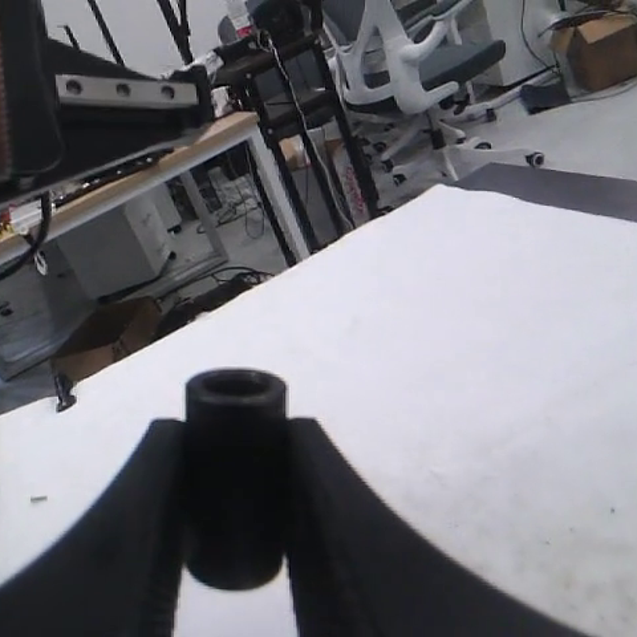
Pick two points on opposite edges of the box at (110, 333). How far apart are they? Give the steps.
Real span ≈ 40.1 cm
Edges: (52, 366), (158, 308)
Span in the image = sqrt((158 - 52)^2 + (366 - 308)^2) = 121 px
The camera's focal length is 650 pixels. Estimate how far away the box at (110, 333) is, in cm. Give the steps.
Depth = focal length * real span / span in the image = 650 * 40.1 / 121 = 215.4 cm
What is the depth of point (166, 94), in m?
0.21
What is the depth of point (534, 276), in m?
0.55
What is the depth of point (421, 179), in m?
2.76
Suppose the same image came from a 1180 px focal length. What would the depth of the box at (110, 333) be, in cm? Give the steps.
Depth = focal length * real span / span in the image = 1180 * 40.1 / 121 = 391.1 cm
